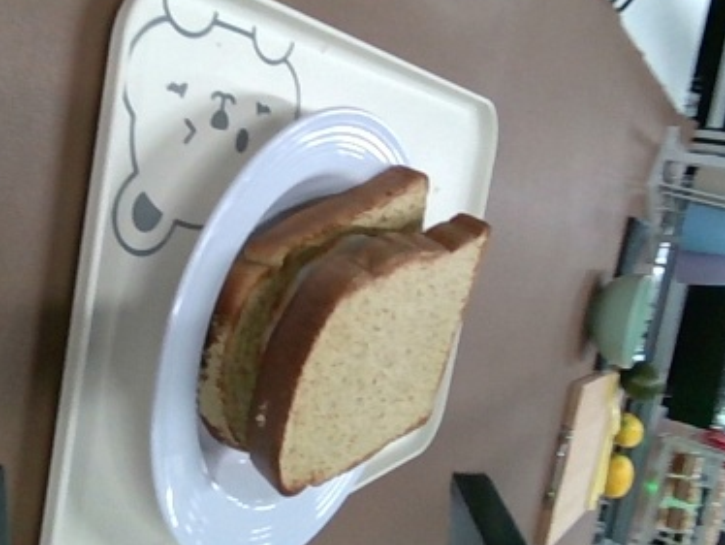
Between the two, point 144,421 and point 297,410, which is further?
point 144,421

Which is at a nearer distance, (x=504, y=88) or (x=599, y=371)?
(x=504, y=88)

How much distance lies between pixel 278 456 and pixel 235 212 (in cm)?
9.7

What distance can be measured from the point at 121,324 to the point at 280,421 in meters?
0.073

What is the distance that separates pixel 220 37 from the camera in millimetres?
299

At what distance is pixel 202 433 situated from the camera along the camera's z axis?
32.8cm

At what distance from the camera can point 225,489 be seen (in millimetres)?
337

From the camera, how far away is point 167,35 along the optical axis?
0.274 metres

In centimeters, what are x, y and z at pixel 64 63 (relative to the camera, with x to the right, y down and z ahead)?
(-10.0, -7.0, 23.9)

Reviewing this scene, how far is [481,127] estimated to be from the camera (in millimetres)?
558

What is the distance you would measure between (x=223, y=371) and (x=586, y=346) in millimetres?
860

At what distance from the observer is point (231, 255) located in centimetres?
29.0

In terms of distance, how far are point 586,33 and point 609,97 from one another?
0.539 feet

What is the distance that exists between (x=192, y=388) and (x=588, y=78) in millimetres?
646

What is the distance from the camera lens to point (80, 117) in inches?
9.85

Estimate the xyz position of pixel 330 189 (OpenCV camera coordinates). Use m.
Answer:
(-0.016, -0.039, 0.354)

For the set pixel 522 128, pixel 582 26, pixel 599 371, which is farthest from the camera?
pixel 599 371

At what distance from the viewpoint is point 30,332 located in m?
0.253

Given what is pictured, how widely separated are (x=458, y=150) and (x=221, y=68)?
264mm

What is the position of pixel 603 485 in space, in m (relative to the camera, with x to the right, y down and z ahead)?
(0.404, 0.360, 1.347)

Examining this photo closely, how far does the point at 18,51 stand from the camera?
8.76 inches

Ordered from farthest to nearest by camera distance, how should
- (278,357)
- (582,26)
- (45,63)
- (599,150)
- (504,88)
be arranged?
(599,150), (582,26), (504,88), (278,357), (45,63)
